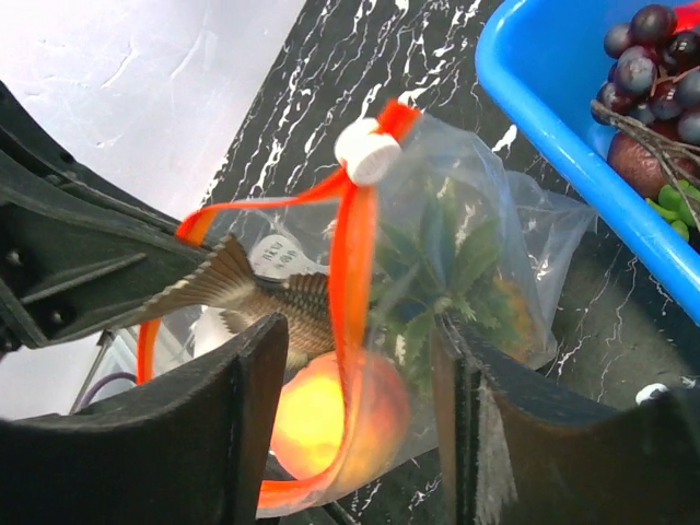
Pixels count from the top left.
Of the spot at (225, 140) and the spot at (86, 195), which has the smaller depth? The spot at (86, 195) sits closer.
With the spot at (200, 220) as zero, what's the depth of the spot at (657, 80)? Approximately 0.04 metres.
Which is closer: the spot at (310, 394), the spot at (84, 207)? The spot at (84, 207), I think.
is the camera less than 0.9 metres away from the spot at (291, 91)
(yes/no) yes
